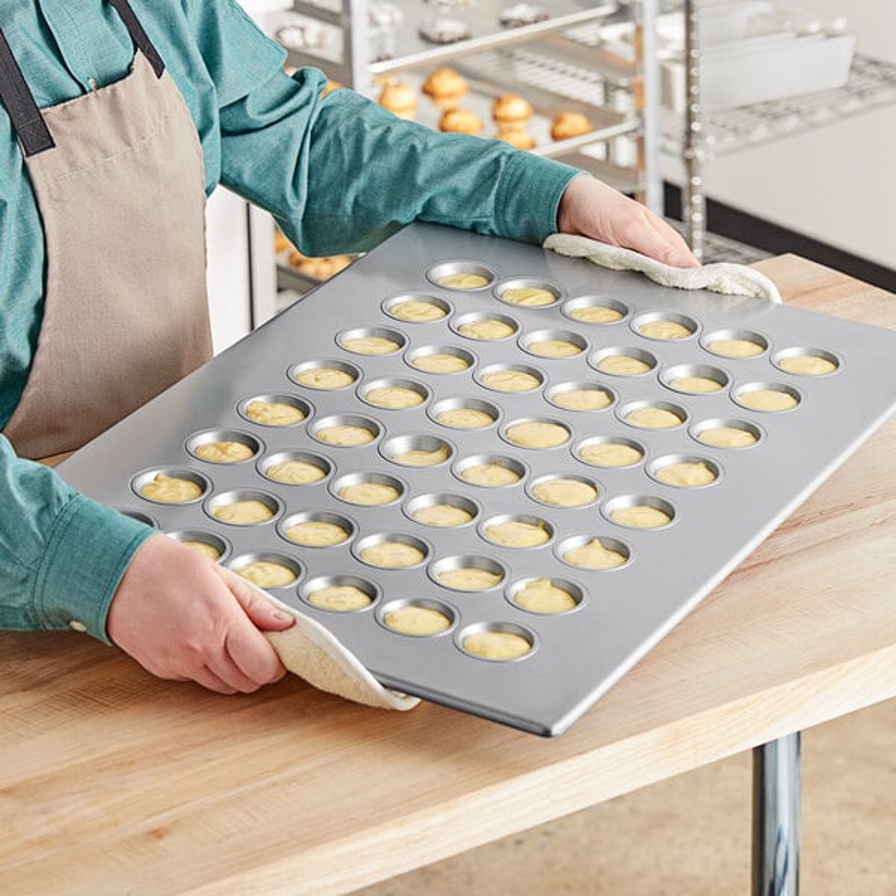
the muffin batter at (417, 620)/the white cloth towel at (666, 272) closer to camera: the muffin batter
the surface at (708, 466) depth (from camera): 1.90 m
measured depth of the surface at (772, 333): 2.07 m
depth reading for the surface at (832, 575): 1.86 m
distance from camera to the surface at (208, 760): 1.70 m
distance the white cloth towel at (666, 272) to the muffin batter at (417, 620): 0.52 m
